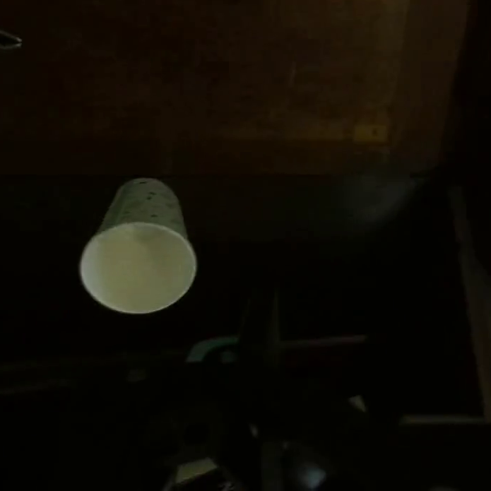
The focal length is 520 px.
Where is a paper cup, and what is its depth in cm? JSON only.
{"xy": [138, 260], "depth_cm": 47.5}
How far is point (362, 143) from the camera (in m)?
0.53
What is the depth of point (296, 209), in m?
0.55
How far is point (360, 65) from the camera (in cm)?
48.6
